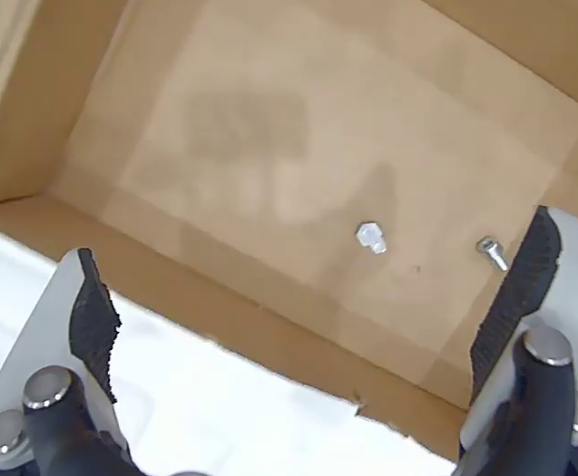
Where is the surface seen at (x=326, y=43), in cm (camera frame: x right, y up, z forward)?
(1.8, 10.8, 23.9)

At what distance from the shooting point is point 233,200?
259 mm

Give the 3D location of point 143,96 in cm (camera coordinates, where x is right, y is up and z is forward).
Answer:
(-8.4, 7.9, 25.0)

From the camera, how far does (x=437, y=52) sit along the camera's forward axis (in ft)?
0.776

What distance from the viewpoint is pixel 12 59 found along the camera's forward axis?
187mm

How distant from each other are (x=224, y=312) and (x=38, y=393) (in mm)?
161

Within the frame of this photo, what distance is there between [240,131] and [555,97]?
0.186 meters

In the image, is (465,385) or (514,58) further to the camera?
(465,385)

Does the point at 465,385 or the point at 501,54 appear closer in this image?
the point at 501,54

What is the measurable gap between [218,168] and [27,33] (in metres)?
0.108

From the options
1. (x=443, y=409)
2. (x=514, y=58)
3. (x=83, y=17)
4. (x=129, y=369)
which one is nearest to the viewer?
(x=83, y=17)

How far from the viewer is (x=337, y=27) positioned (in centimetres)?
23.7

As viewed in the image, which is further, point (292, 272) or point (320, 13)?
point (292, 272)

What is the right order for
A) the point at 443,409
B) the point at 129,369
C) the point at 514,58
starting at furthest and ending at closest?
1. the point at 129,369
2. the point at 443,409
3. the point at 514,58

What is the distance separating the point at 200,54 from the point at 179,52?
12mm

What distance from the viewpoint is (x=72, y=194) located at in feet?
0.864

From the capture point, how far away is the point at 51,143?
0.246 metres

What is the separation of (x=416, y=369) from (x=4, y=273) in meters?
0.263

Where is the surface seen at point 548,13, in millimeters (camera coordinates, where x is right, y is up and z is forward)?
(120, 105, 188)

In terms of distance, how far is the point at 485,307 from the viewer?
265 mm

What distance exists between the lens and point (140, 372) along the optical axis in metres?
0.290

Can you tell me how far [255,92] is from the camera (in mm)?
246

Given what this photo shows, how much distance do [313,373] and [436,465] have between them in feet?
0.475
